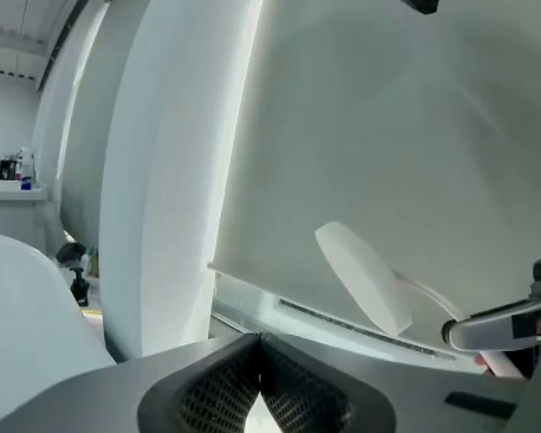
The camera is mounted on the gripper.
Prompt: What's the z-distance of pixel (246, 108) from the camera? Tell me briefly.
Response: Pixel (246, 108) has a depth from the camera of 41.8 centimeters.

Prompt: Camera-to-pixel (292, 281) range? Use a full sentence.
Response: Relative to the camera, pixel (292, 281) sits at a depth of 36.5 centimeters.

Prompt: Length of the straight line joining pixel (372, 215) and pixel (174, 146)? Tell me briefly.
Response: Pixel (372, 215) and pixel (174, 146) sit about 34.2 centimeters from each other.

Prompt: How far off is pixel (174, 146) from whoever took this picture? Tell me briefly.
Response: The camera depth at pixel (174, 146) is 32.9 centimeters.

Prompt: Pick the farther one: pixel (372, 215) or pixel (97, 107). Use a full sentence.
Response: Measured from the camera, the farther of pixel (372, 215) and pixel (97, 107) is pixel (97, 107).

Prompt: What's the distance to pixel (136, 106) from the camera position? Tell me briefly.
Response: The depth of pixel (136, 106) is 34.3 centimeters.

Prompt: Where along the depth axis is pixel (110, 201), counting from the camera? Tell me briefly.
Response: The camera depth at pixel (110, 201) is 37.3 centimeters.

